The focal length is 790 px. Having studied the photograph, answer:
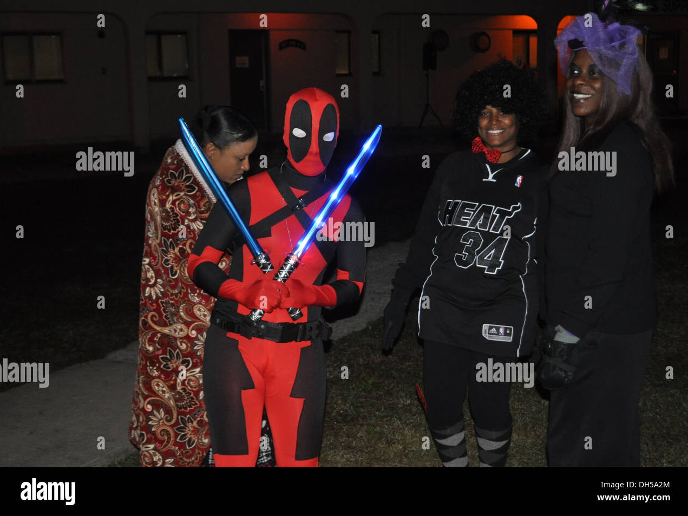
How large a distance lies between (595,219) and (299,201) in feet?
3.55

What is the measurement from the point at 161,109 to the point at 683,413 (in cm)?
1954

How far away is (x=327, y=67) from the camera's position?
24735 millimetres

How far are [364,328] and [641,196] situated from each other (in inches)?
166

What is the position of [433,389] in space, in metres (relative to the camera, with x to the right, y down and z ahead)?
(0.40, 0.58, 3.48)

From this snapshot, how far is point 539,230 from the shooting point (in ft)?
10.8

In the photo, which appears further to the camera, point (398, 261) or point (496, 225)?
point (398, 261)

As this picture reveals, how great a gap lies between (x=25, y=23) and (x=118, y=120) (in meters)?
3.40

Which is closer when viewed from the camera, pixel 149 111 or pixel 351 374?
pixel 351 374

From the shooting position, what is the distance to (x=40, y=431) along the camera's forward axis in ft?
15.1

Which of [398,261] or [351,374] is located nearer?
[351,374]

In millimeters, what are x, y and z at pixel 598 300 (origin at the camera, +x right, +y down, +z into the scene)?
(911, 153, 2817)

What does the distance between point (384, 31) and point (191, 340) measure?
2315cm

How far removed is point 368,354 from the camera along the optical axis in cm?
623

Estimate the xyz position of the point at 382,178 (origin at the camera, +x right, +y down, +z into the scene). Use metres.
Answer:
(0.75, -1.52, 15.21)

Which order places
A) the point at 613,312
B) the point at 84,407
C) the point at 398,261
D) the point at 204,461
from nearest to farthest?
the point at 613,312, the point at 204,461, the point at 84,407, the point at 398,261

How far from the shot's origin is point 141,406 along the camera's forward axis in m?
3.63

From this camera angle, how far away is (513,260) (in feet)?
10.9

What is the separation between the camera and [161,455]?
364cm

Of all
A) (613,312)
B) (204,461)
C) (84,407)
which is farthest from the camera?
(84,407)

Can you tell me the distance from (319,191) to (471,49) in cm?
2500

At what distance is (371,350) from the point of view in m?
6.33

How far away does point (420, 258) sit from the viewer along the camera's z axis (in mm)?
3620
